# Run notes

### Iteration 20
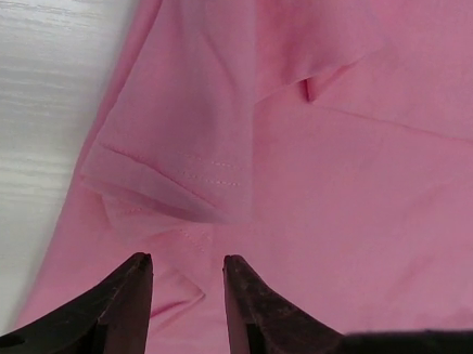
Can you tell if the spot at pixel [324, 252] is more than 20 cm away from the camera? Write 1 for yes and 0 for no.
1
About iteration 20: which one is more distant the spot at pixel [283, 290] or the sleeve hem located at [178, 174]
That would be the spot at pixel [283, 290].
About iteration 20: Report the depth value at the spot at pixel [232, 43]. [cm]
Maybe 14.9 cm.

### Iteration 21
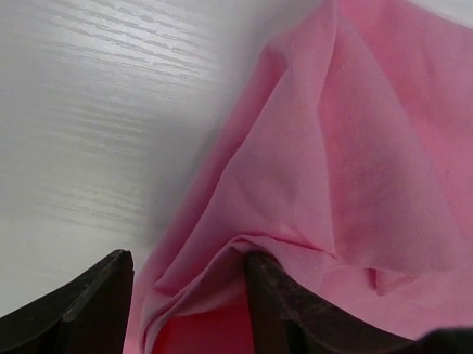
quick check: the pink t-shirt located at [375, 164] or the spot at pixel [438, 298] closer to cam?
the pink t-shirt located at [375, 164]
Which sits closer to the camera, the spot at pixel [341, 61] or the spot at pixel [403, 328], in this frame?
The spot at pixel [341, 61] is closest.
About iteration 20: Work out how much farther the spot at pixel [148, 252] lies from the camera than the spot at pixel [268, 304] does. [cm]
That's about 11.8 cm.
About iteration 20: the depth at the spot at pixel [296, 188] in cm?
21.7 cm from the camera.

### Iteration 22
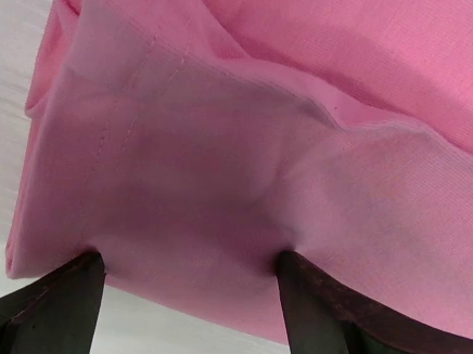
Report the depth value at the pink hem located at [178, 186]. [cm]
Maybe 12.5 cm.
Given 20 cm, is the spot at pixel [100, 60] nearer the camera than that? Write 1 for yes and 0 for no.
1
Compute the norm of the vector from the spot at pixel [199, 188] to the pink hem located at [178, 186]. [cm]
Roughly 0.6 cm.
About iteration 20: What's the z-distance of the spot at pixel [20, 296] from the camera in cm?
20.8 cm or so.
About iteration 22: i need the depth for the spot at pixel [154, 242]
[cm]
13.4 cm, roughly.
